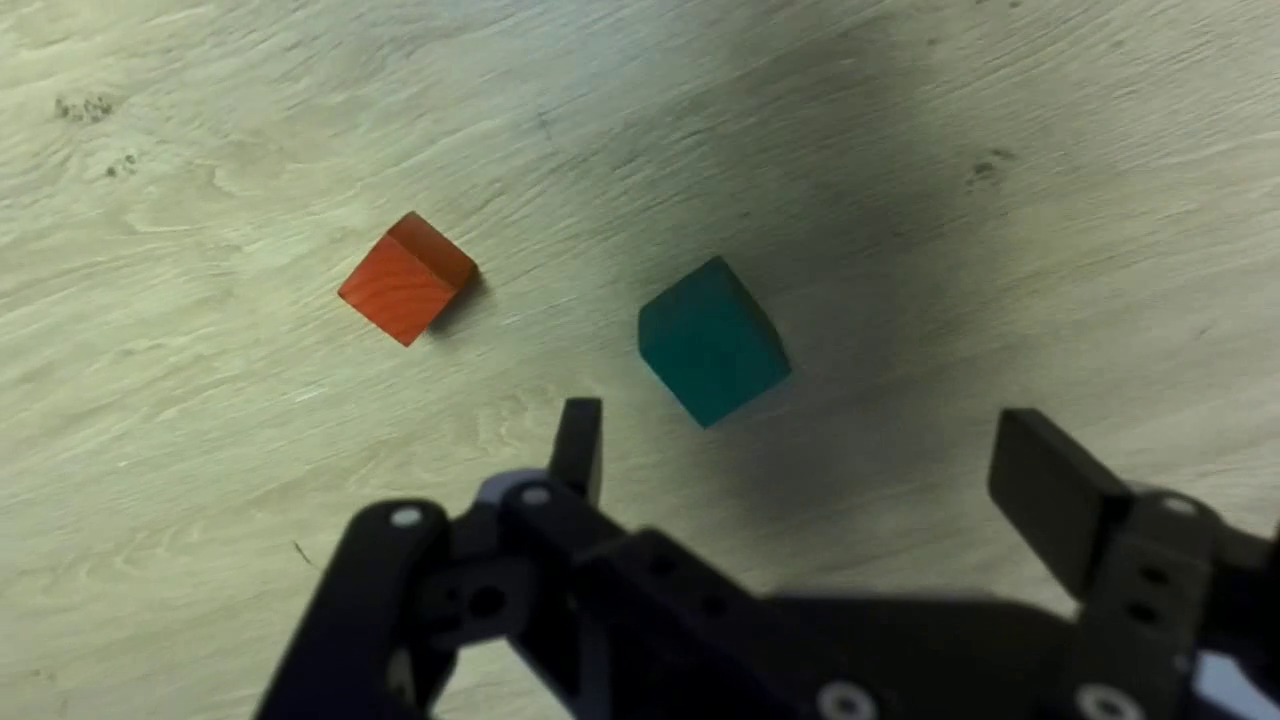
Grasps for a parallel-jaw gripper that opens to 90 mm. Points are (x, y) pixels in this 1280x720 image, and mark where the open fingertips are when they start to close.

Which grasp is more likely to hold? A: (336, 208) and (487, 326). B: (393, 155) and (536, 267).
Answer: A

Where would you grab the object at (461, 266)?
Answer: [[359, 228], [465, 313]]

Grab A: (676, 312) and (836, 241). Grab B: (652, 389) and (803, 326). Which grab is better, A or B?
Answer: B

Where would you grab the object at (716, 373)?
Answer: [[647, 381], [768, 275]]

